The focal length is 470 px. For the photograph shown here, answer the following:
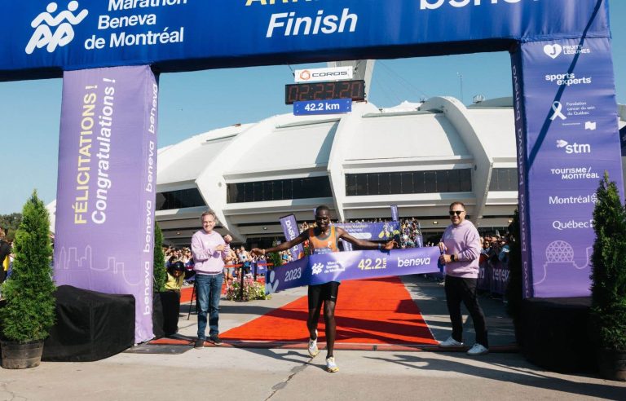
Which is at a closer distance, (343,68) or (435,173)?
(343,68)

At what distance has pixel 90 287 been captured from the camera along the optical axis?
6.95 meters

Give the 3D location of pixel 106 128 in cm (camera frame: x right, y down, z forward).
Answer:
(-320, -112, 725)

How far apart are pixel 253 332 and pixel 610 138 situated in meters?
6.15

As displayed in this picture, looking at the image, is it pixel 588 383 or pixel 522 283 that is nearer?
pixel 588 383

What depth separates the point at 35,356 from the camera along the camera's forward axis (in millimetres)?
5617

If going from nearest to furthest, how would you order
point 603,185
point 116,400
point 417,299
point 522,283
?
point 116,400
point 603,185
point 522,283
point 417,299

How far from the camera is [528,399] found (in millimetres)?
4086

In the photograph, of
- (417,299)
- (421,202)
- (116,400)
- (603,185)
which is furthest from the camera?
(421,202)

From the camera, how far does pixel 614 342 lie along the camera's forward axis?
4738 millimetres

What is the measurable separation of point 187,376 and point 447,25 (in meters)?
5.83

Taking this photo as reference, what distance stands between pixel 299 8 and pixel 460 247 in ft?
14.1

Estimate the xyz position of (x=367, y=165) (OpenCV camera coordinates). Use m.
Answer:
(5.29, -3.38, 45.59)

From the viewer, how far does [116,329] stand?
6.30 meters

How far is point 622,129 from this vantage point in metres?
12.4

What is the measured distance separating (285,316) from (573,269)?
6045 mm

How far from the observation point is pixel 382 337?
24.1ft

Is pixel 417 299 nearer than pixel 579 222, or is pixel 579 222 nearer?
pixel 579 222

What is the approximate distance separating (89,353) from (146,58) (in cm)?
448

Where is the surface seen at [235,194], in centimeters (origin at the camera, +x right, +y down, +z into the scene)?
(-830, -66, 5041)

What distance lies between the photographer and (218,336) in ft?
23.2

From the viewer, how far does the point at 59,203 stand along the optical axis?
23.8ft

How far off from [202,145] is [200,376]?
5916cm
